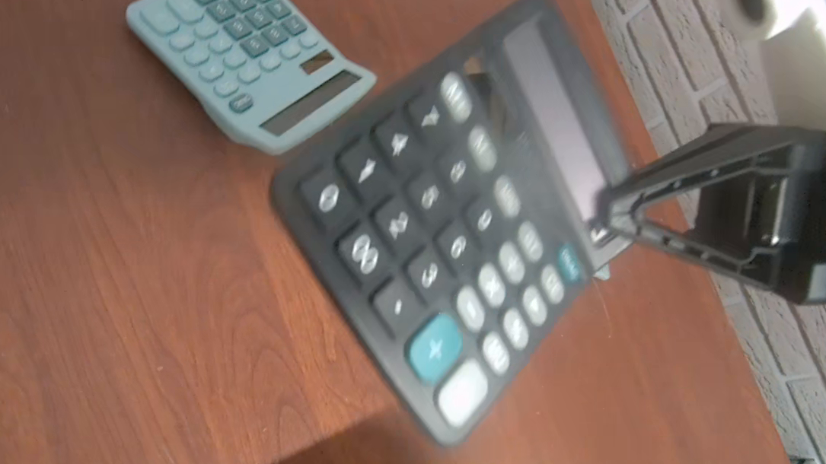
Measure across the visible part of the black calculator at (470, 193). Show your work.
True span ≈ 11.8 cm
Edges: (397, 84), (557, 321)
Apparent span = √((557 - 397)² + (321 - 84)²) = 286 px
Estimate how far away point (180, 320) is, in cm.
32.0
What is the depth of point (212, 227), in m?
0.35
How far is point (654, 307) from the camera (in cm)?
60.6
